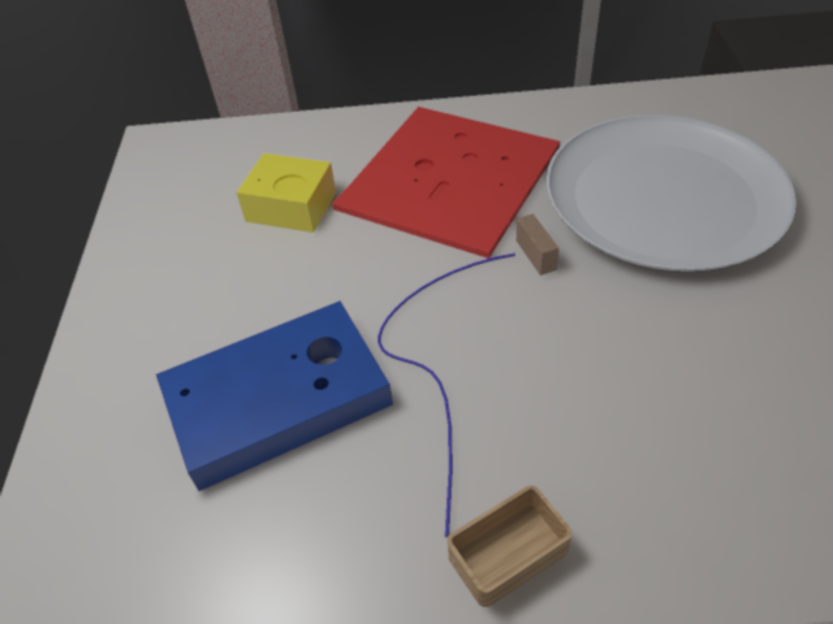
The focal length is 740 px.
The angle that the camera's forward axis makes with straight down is 41 degrees.
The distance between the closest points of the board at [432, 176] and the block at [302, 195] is 0.9 cm.
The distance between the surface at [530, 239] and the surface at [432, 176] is 17.3 cm.
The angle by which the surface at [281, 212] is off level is 90 degrees.
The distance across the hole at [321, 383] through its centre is 1.4 cm.
